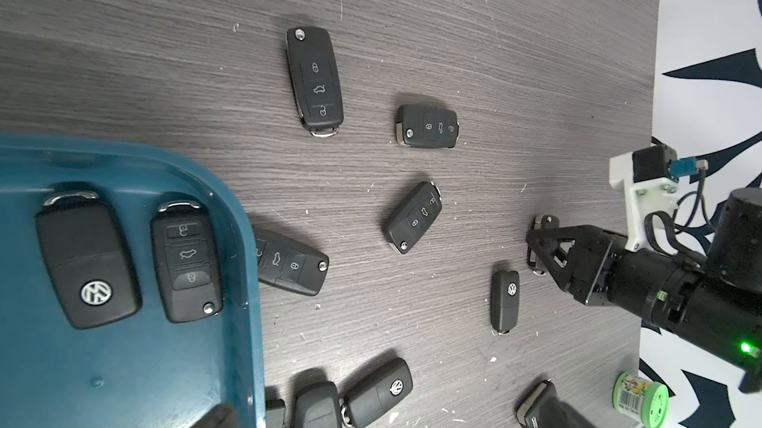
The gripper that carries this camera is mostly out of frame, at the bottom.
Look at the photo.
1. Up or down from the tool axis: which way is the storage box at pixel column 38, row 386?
down
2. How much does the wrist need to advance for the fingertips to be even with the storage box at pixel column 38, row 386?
0.060 meters
